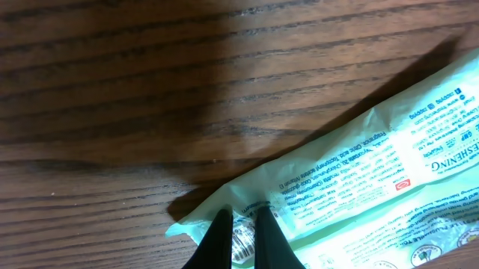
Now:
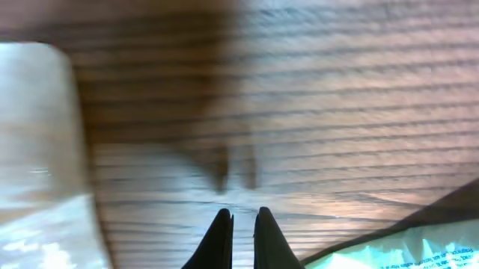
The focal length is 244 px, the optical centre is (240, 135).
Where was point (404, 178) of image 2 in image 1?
[288, 94]
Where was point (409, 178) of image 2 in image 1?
[294, 95]
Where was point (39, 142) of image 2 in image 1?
out of view
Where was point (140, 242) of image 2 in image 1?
out of view
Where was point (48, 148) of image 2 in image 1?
out of view
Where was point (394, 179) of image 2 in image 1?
[274, 98]
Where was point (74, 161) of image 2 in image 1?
out of view
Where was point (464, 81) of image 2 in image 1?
out of view
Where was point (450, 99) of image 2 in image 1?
out of view
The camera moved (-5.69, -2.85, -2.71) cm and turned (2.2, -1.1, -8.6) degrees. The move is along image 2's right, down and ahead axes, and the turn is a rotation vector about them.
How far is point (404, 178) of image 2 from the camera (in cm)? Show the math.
Same point in image 1: (288, 94)
Lens distortion: small
Without the rotation = (288, 94) rotated by (-2.2, 1.1, 8.6) degrees = (298, 111)
Shift in x = 298 - 404 = -106 px
Pixels from centre = 298 - 240 = 58 px
Depth = (focal length * move right - pixels from centre * move ahead) / shift = (244 * (-5.69) - 58 * (-2.71)) / (-106) = (-1388.36 - (-157.18)) / (-106) = -1231.18 / (-106) = 11.6 cm
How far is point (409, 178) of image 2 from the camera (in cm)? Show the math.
Same point in image 1: (294, 95)
Lens distortion: small
Without the rotation = (294, 95) rotated by (-2.2, 1.1, 8.6) degrees = (303, 113)
Shift in x = 303 - 409 = -106 px
Pixels from centre = 303 - 240 = 63 px
Depth = (focal length * move right - pixels from centre * move ahead) / shift = (244 * (-5.69) - 63 * (-2.71)) / (-106) = (-1388.36 - (-170.73)) / (-106) = -1217.63 / (-106) = 11.5 cm
